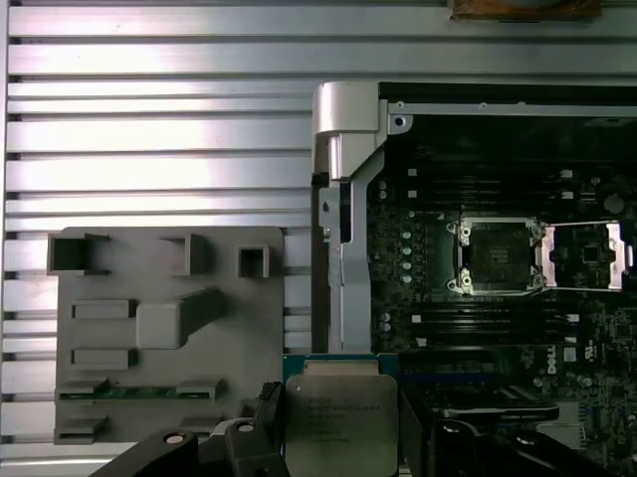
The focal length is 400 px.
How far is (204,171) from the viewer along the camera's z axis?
1.297 feet

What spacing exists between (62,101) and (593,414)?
2.001 ft

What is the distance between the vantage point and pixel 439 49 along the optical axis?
0.408m

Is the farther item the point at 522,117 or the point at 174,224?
the point at 174,224

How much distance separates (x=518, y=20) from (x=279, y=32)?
0.252m

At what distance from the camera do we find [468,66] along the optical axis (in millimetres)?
408

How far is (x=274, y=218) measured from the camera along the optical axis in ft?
1.296

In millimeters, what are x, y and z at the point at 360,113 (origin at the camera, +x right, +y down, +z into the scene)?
(25, -76, 229)

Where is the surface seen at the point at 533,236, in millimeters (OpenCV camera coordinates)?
(209, -8, 377)

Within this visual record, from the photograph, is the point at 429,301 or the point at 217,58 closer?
the point at 429,301

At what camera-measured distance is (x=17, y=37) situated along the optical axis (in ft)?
1.315

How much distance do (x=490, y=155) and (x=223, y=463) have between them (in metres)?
0.342

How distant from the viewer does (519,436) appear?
0.108 meters

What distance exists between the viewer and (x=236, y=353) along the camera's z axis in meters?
0.383

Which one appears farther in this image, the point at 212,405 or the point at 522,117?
the point at 212,405

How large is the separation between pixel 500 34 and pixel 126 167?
0.411m

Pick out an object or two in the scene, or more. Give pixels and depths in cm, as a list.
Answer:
- socket [495, 256]: 37.8 cm
- cpu [337, 416]: 14.9 cm
- grey tray [165, 329]: 24.4 cm

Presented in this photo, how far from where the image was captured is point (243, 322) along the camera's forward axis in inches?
15.12
